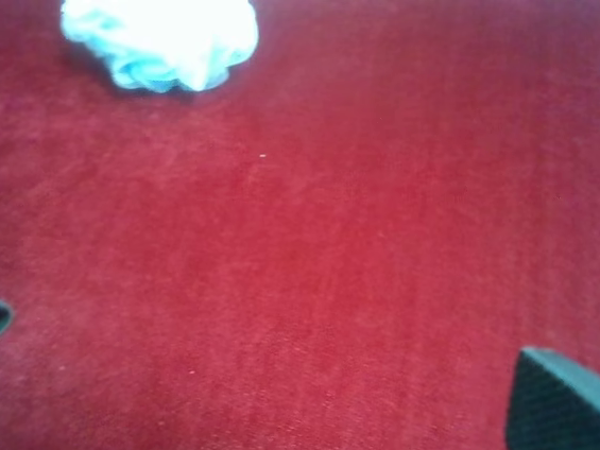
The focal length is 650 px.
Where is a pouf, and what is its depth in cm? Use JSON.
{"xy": [160, 37], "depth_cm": 46.0}
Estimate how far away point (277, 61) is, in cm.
53.3
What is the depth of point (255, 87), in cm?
51.7
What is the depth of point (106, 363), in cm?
39.2
